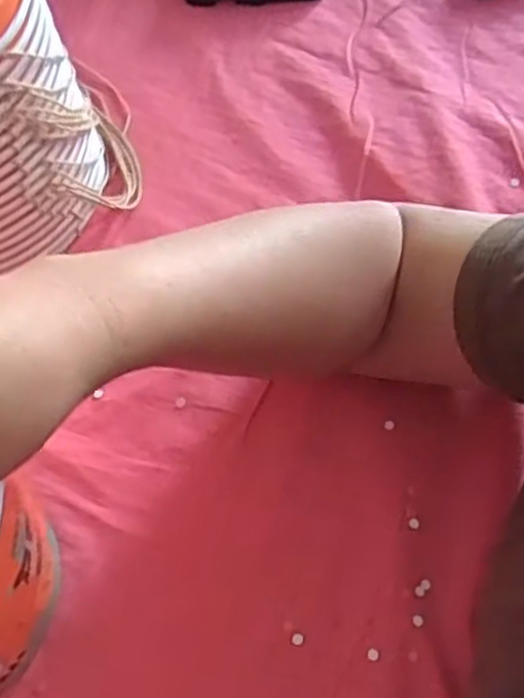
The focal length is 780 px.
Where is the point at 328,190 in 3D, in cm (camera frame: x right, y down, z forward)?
(4.2, -10.0, 49.4)

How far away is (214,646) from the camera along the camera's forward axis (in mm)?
367

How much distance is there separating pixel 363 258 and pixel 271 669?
19.6cm

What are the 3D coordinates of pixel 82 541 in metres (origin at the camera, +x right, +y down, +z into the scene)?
(-0.092, 0.099, 0.396)

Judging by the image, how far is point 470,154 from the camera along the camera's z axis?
491mm

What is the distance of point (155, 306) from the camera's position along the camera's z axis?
26.3 centimetres

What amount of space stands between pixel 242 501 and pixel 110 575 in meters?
0.076

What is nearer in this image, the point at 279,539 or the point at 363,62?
the point at 279,539

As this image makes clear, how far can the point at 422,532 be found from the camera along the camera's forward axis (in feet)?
1.272

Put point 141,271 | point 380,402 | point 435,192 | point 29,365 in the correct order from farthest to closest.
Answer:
point 435,192 → point 380,402 → point 141,271 → point 29,365

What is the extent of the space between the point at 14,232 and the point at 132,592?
21.3 centimetres

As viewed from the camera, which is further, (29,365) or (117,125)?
(117,125)

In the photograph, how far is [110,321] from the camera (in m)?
0.247

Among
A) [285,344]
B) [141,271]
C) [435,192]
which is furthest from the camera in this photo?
[435,192]

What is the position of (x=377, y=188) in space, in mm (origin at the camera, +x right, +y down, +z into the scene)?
(73, -101, 491)

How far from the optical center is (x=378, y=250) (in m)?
0.351

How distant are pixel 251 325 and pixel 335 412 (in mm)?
120

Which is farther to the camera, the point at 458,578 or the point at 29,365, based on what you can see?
the point at 458,578

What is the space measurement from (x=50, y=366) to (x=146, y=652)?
20.0 centimetres

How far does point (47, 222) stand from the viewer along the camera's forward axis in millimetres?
452

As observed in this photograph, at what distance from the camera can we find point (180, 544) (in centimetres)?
39.2

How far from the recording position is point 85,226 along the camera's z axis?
489 mm

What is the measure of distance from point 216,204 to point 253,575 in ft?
0.772
